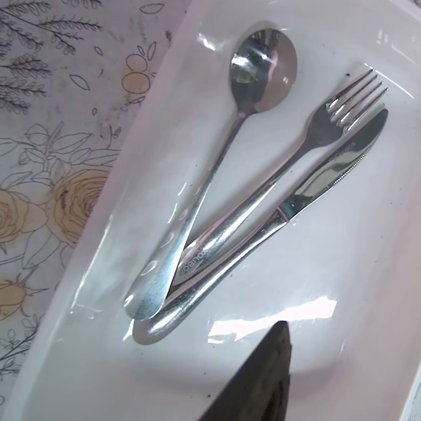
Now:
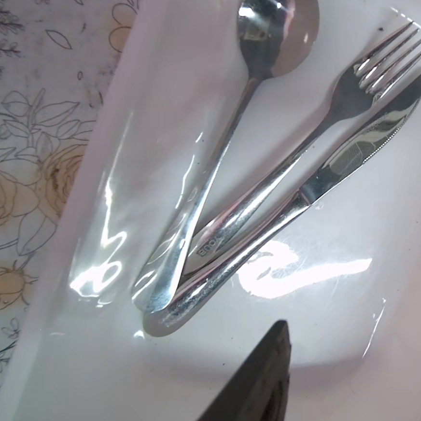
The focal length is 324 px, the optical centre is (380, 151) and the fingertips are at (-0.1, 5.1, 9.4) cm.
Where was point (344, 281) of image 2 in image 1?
[317, 292]
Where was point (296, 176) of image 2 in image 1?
[276, 196]
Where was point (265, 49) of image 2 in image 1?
[253, 91]
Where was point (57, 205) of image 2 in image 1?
[63, 222]
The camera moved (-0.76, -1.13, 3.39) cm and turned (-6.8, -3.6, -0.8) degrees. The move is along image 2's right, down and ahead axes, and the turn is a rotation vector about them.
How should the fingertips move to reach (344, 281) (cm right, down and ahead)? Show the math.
Same point in image 1: (317, 292)
Lens distortion: small
With the camera's turn undone = (317, 292) rotated by (6.8, 3.6, 0.8) degrees = (339, 246)
Disparity in y = 246 - 281 = -35 px
Pixels from centre = 246 - 151 = 95 px
Depth = (focal length * move down - pixels from centre * move ahead) / disparity = (324 * (-1.13) - 95 * 3.39) / (-35) = (-366.12 - 322.05) / (-35) = -688.17 / (-35) = 19.7 cm
Right of the camera: about -2.1 cm
Down from the camera: about 7.3 cm
Offset = (right, down, depth) - fingertips = (-2.1, 7.3, 19.7) - (-0.1, 5.1, 9.4) = (-2.0, 2.2, 10.3) cm
Between the fingers? no
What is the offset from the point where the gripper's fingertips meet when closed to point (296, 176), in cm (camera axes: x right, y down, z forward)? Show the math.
Same point in image 1: (276, 196)
Lens distortion: small, but non-square pixels can throw off triangulation
Depth by eye: about 17.3 cm
Right of the camera = (x - centre x) * depth / focal length = (296 - 380) * 17.3 / 324 = -4.5 cm
Down from the camera = (y - centre y) * depth / focal length = (176 - 151) * 17.3 / 324 = 1.3 cm
Offset = (right, down, depth) - fingertips = (-4.5, 1.3, 17.3) - (-0.1, 5.1, 9.4) = (-4.4, -3.8, 7.9) cm
Between the fingers? no
